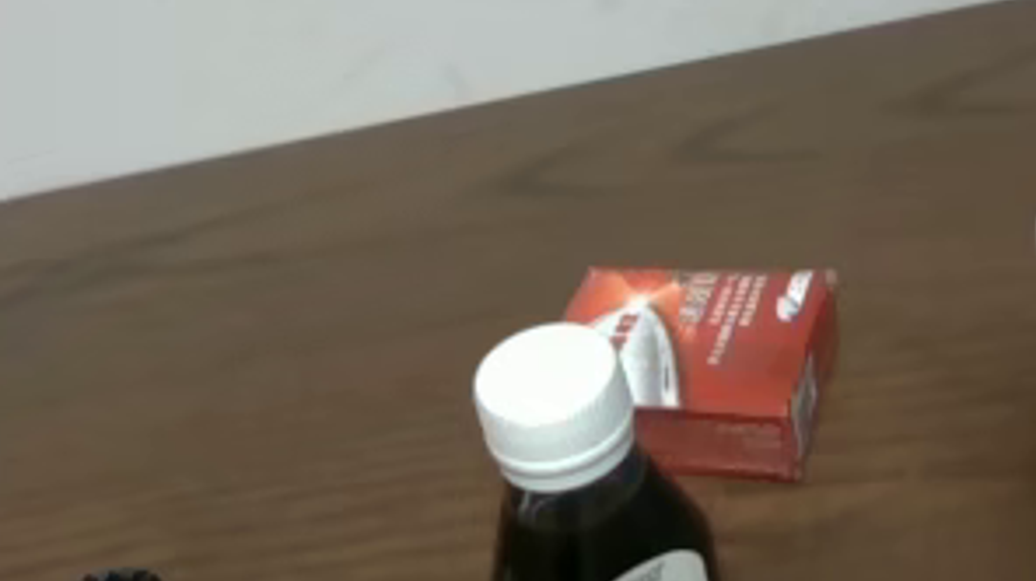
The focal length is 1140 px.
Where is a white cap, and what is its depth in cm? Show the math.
Position in the image: (551, 379)
Endpoints: (528, 330), (580, 486)
Size in the image = √((580 − 528)² + (486 − 330)²) = 164 px
Actual size ≈ 3.3 cm
Depth = focal length × actual size / size in the image = 1140 × 3.3 / 164 = 22.9 cm
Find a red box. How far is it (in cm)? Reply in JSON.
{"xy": [722, 334], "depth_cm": 35.0}
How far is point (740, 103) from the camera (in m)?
0.563
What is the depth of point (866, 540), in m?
0.316
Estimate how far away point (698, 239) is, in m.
0.464
